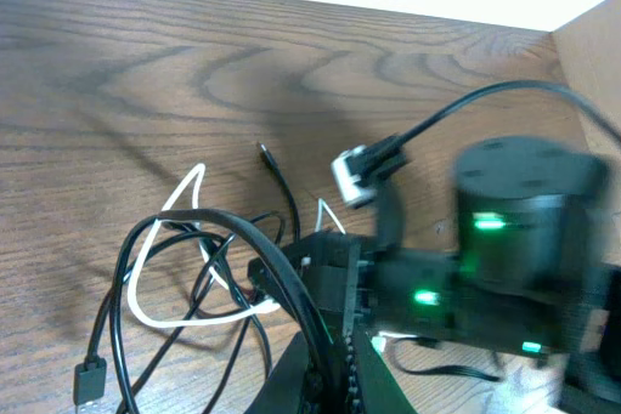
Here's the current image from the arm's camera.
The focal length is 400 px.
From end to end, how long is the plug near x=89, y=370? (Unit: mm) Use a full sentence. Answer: Lengthwise, the plug near x=89, y=370 comes in at around 29 millimetres.
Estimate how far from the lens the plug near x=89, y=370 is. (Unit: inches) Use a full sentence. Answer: From the viewpoint of this photo, the plug near x=89, y=370 is 10.6 inches away.
